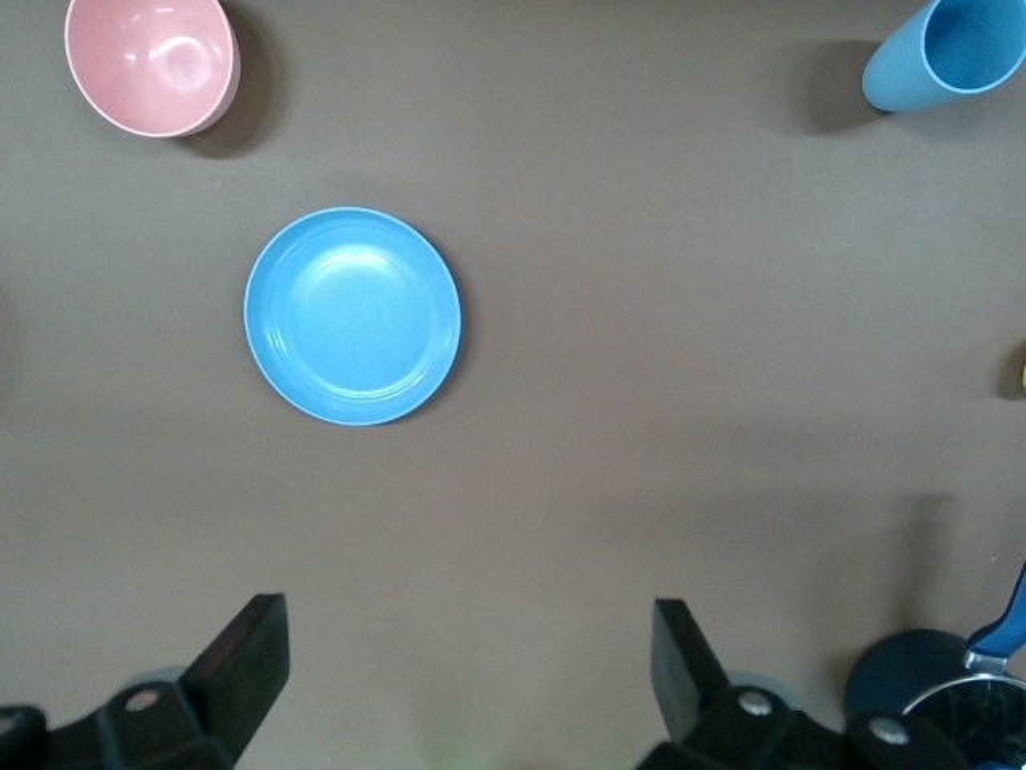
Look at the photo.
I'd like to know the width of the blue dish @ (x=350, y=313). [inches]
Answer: around 7.8 inches
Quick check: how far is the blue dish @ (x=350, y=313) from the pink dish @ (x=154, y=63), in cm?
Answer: around 27.1 centimeters
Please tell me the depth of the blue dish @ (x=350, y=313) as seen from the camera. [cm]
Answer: around 58.1 centimeters
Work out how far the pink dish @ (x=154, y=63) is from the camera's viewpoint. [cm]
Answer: around 53.7 centimeters
